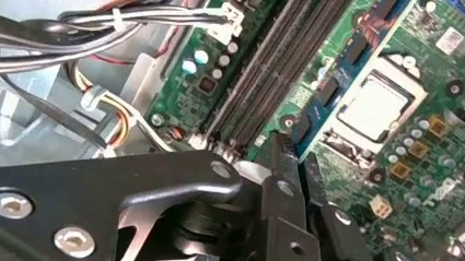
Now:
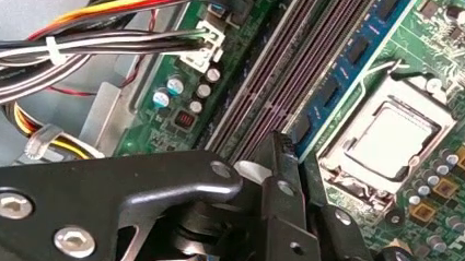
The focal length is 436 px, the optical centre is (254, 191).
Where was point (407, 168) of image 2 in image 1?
[387, 132]
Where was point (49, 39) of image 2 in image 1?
[115, 10]
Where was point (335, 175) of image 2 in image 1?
[328, 136]
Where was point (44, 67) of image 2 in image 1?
[107, 32]
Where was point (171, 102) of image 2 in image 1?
[196, 70]
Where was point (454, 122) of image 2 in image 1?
[426, 94]
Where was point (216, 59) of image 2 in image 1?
[236, 34]
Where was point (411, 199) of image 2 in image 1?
[390, 158]
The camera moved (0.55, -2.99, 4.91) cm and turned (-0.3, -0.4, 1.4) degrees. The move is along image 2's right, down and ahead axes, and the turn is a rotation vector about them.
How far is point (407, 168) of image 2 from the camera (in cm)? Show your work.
Match in image 1: (387, 132)
Lens distortion: small
Without the rotation = (387, 132) rotated by (0.3, 0.4, -1.4) degrees = (389, 126)
Shift in y = 126 − 168 = -42 px
Pixels from centre = 126 − 191 = -65 px
Depth = (focal length × move down − pixels from centre × move ahead) ÷ shift = (436 × (-2.99) − (-65) × 4.91) ÷ (-42) = (-1303.64 − (-319.15)) ÷ (-42) = -984.49 ÷ (-42) = 23.4 cm
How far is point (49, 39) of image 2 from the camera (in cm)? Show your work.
Match in image 1: (115, 10)
Lens distortion: small
Without the rotation = (115, 10) rotated by (0.3, 0.4, -1.4) degrees = (114, 11)
Shift in x = 114 − 49 = 65 px
Pixels from centre = 114 − 254 = -140 px
Depth = (focal length × move right − pixels from centre × move ahead) ÷ shift = (436 × 0.55 − (-140) × 4.91) ÷ 65 = (239.8 − (-687.4)) ÷ 65 = 927.2 ÷ 65 = 14.3 cm
